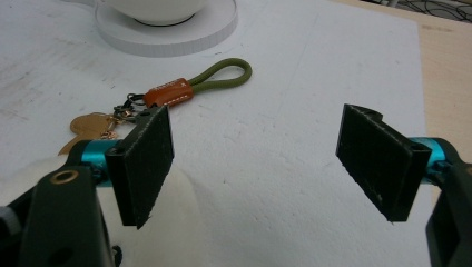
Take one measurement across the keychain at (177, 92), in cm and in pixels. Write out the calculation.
Physical size ≈ 16.1 cm
Endpoints: (76, 136), (248, 62)
Size in pixels = √((248 − 76)² + (136 − 62)²) = 187 px
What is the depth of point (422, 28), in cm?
30.5
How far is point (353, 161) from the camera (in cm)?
9.8
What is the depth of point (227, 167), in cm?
17.3
